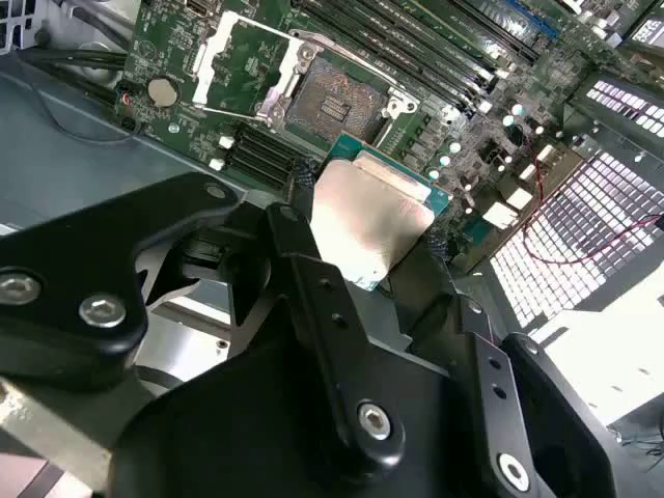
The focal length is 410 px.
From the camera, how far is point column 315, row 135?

Its depth is about 310 mm.

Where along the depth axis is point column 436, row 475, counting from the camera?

About 67 mm from the camera.

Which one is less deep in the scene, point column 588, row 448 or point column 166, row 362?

Point column 588, row 448, I think.

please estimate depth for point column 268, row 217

Around 107 mm.

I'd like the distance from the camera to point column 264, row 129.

I'd estimate 310 mm.

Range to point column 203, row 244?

Depth: 102 mm.

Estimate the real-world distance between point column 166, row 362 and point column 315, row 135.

That's roughly 240 mm.

